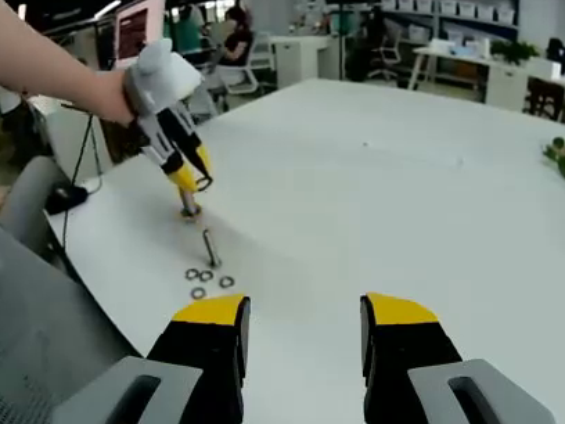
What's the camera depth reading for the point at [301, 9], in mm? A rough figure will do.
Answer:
The point at [301, 9] has a depth from the camera of 4440 mm.
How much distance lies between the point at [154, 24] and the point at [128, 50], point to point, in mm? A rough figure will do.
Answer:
The segment joining the point at [154, 24] and the point at [128, 50] has a length of 189 mm.
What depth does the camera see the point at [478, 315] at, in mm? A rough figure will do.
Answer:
From the lens, the point at [478, 315] is about 267 mm away.
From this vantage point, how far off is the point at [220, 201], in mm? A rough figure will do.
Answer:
The depth of the point at [220, 201] is 500 mm.
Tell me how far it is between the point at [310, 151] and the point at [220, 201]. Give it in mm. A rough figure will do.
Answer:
Measured in 3D, the distance from the point at [310, 151] to the point at [220, 201] is 244 mm.
